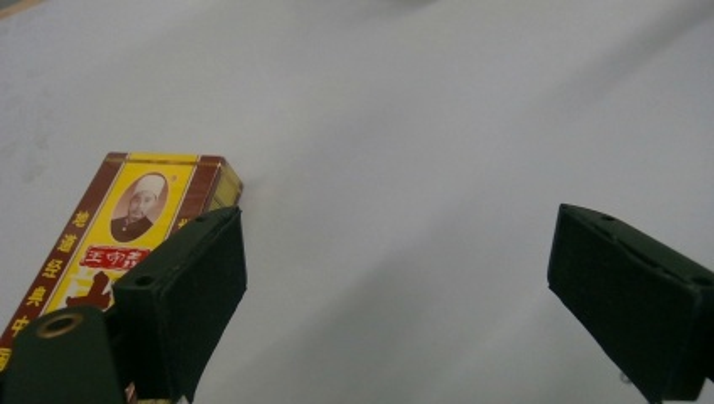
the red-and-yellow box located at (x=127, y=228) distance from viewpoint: 146 mm
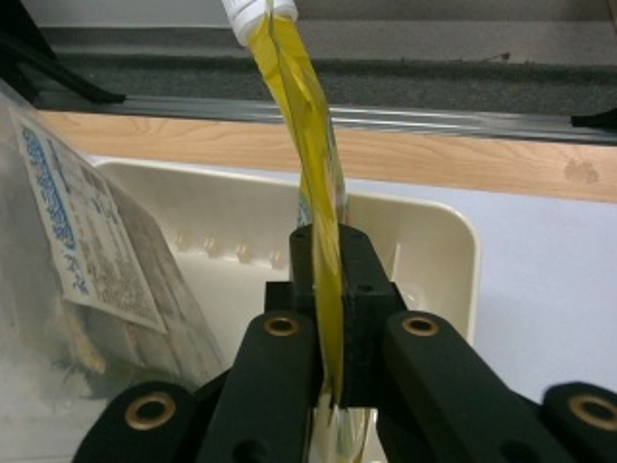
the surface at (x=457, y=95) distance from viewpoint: 1208 mm
